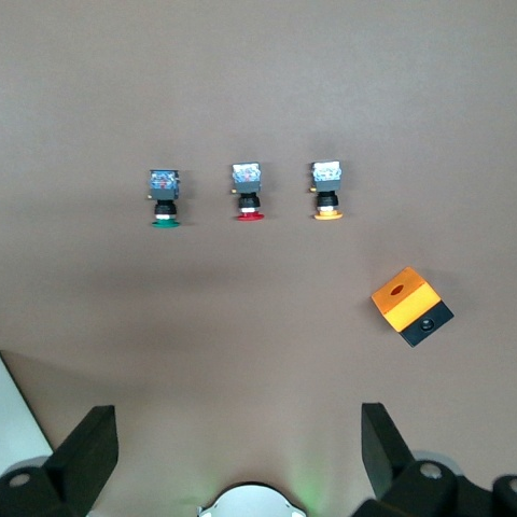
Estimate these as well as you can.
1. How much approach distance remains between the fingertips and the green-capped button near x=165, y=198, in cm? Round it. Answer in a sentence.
Depth-wise, along the approach, the green-capped button near x=165, y=198 lies in front of the fingers by 40 cm.
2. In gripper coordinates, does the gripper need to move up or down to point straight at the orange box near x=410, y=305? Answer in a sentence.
To aim directly at the orange box near x=410, y=305, the end effector must shift, in its own frame, down.
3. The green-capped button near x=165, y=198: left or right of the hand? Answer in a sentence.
To center on the green-capped button near x=165, y=198, the arm must translate left.
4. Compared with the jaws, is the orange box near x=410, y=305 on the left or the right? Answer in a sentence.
With respect to the fingers, the orange box near x=410, y=305 is located on the right.
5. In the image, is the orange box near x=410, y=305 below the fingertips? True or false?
False.
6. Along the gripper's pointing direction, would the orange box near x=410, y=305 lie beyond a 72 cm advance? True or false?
False
